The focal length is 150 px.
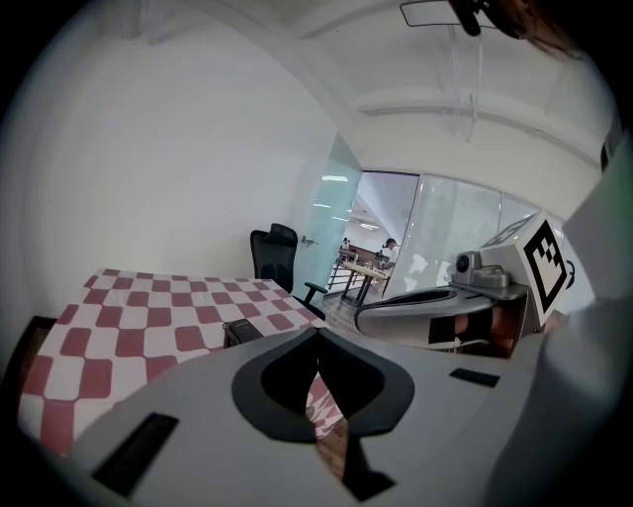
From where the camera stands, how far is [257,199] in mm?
1182

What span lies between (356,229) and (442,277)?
6.655ft

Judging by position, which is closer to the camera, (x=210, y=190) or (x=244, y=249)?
(x=210, y=190)

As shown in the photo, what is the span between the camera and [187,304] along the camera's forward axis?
0.360m

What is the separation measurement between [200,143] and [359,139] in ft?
8.034

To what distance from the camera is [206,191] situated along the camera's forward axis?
859 millimetres

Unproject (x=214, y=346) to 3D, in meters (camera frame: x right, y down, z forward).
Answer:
(-0.235, 0.211, 0.274)

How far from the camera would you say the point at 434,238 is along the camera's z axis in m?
1.571

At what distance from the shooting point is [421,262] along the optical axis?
165.2 centimetres

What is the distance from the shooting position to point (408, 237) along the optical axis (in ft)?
5.736

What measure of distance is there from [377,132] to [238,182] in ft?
7.864

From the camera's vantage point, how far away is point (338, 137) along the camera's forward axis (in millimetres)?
1547

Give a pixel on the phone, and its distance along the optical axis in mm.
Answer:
[243,331], 295 mm

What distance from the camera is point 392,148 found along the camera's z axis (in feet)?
6.077

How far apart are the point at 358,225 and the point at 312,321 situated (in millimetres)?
2975

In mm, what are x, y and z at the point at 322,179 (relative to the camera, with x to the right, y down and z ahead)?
(80, -861, 1604)

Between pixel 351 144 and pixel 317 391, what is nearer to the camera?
pixel 317 391

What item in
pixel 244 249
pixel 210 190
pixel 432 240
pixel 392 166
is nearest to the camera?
pixel 210 190
